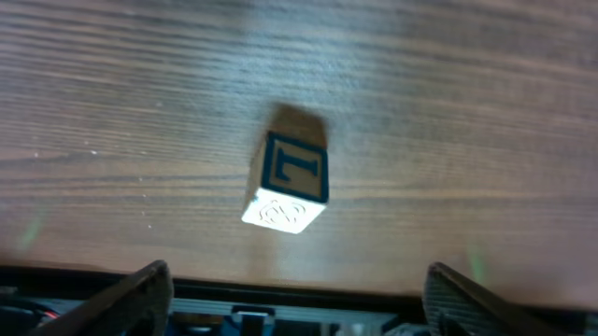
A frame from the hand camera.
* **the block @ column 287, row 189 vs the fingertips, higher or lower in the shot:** higher
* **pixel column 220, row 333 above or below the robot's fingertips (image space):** below
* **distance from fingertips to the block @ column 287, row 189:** 3 cm
